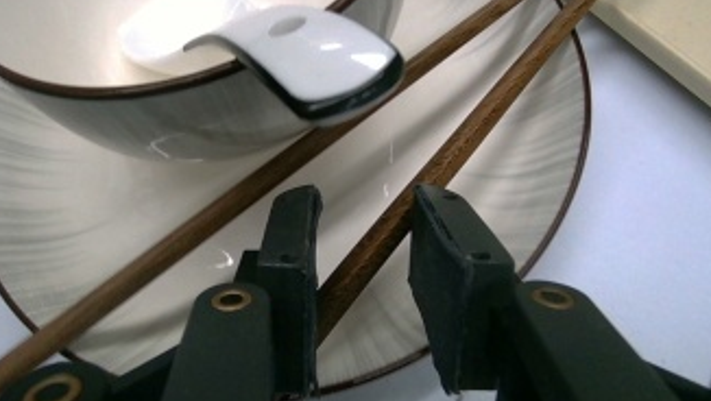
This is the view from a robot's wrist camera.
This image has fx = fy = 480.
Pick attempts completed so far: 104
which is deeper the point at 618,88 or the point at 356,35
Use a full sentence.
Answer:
Out of the point at 618,88 and the point at 356,35, the one further from the camera is the point at 618,88.
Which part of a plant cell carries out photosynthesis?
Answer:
The chloroplast.
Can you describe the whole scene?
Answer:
A large pale plate with a dark brown rim sits on a light surface, with a matching bowl and a white spoon at the upper left. Two brown chopsticks lie diagonally across the plate, and the black jaws of a gripper reach in from the bottom. The corner of a cream-coloured object shows at the upper right.
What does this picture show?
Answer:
A black gripper is held over a plate with two brown chopsticks, next to a bowl with a white spoon in it.
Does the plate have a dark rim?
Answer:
Yes, a dark brown one.
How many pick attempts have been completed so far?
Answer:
So far, 104 pick attempts have been completed.
